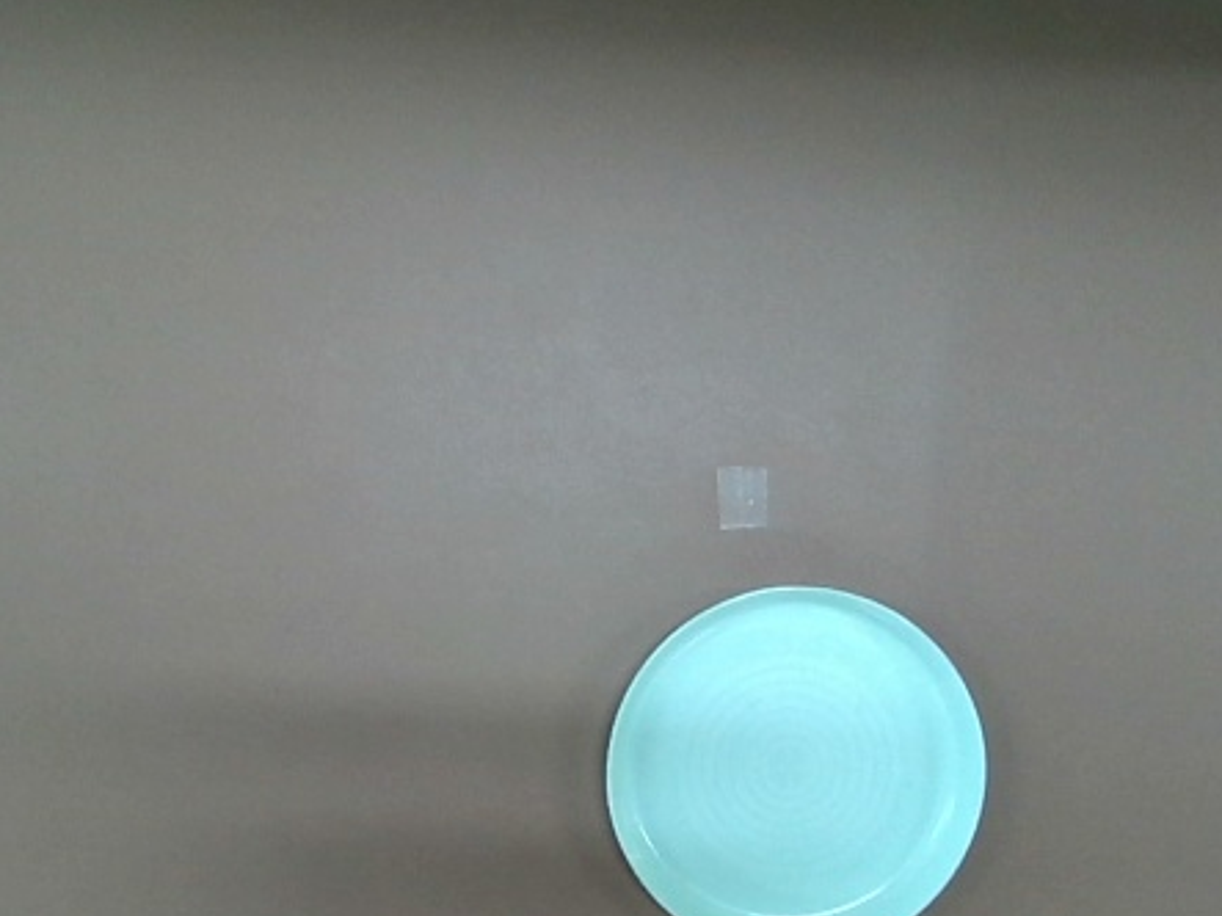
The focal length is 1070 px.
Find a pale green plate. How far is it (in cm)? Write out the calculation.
Pixel: (795, 738)
Edges: (608, 772), (986, 772)
Apparent span = 986 − 608 = 378 px
Actual span ≈ 18.6 cm
Depth = focal length × actual span / apparent span = 1070 × 18.6 / 378 = 52.7 cm
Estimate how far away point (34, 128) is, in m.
0.52
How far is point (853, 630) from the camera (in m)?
0.53
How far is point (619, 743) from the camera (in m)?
0.53
